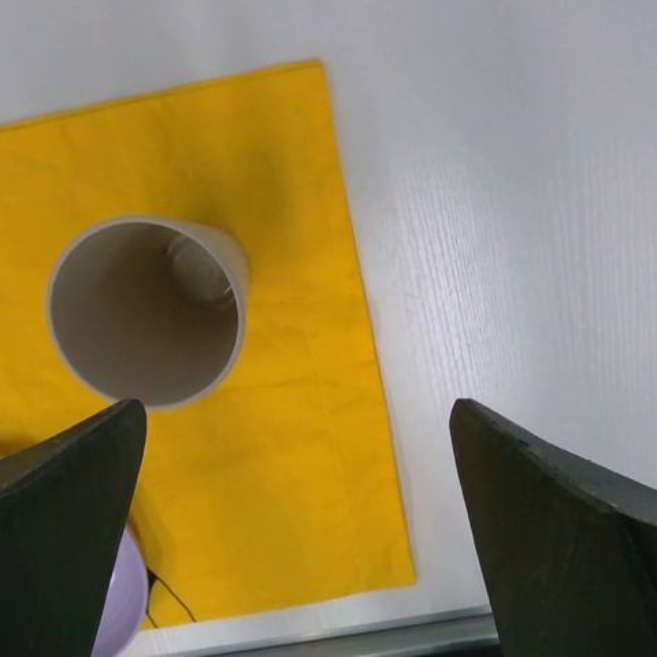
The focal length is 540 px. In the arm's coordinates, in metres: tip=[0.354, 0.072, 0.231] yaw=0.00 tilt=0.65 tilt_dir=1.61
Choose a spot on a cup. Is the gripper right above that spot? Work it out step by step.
Cup: pixel (147, 290)
Spot straight below the gripper: (309, 292)
Error right in the picture ~ -0.099 m
Error up in the picture ~ 0.005 m
Picture right, in the arm's axes = (cos(yaw), sin(yaw)) = (cos(0.00), sin(0.00)) = (1.000, 0.000)
Picture up, in the arm's axes = (-sin(yaw), cos(yaw)) = (0.000, 1.000)
Move = error right * picture right + error up * picture up = -0.099 * (1.000, 0.000) + 0.005 * (0.000, 1.000) = (-0.099, 0.005) m
Goal = tip + move = (0.354, 0.072) + (-0.099, 0.005) = (0.255, 0.077) m
Distance to move = sqrt((-0.099)**2 + 0.005**2) = 0.099 m
Lined up (within 0.02 m)? 0.099 >= 0.02, so no
